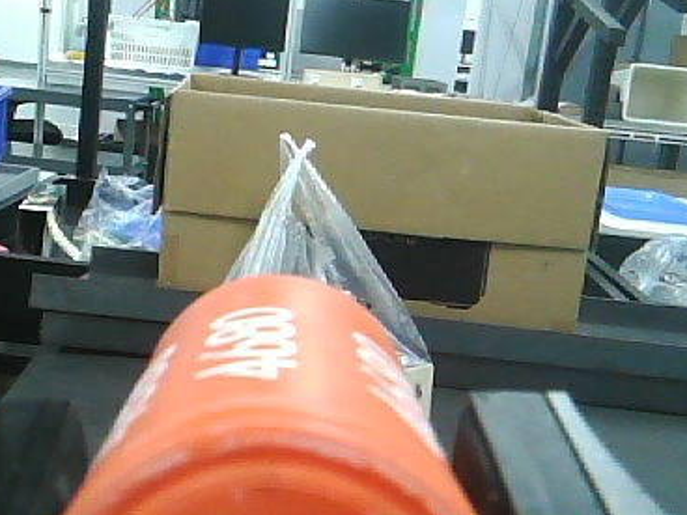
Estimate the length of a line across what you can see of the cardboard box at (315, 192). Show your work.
True size ≈ 44.8 cm
Edge pixels: (163, 175), (592, 224)
Size in the image = sqrt((592 - 163)^2 + (224 - 175)^2) = 432 px
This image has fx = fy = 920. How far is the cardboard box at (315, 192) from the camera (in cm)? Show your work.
Depth = focal length * true size / size in the image = 920 * 44.8 / 432 = 95.4 cm
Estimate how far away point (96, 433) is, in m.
0.798
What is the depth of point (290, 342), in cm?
11.0
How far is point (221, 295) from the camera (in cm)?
14.5
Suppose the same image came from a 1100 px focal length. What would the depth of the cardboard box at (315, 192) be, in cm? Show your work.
Depth = focal length * true size / size in the image = 1100 * 44.8 / 432 = 114.1 cm
